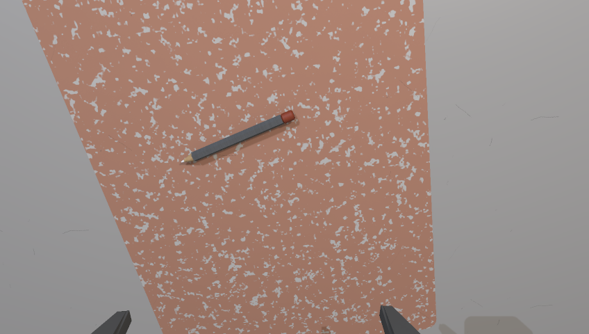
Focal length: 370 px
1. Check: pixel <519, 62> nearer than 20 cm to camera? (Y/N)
N
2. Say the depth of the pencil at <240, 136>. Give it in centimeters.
26.8 cm
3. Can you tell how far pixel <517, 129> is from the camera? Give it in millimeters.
282 mm
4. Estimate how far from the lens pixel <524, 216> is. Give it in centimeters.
31.2 cm
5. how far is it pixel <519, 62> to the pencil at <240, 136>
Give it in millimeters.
204 mm
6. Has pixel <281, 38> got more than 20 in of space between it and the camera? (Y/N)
N
